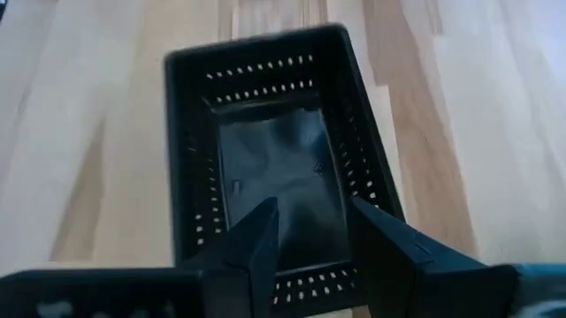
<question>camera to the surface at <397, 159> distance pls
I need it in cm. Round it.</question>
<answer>22 cm</answer>
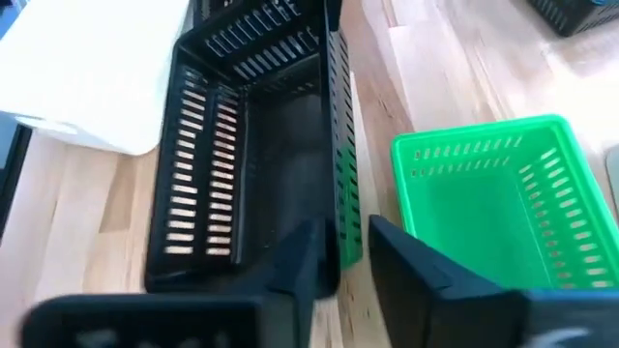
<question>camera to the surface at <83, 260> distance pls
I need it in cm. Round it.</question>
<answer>28 cm</answer>
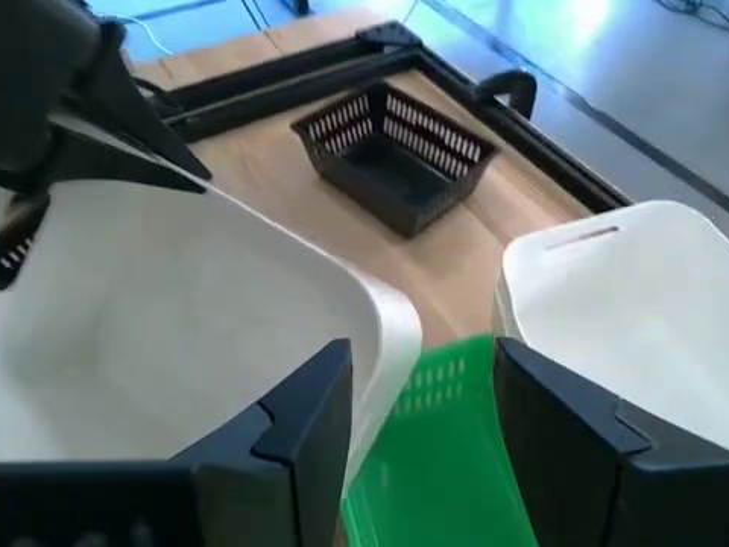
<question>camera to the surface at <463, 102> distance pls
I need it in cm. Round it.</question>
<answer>55 cm</answer>
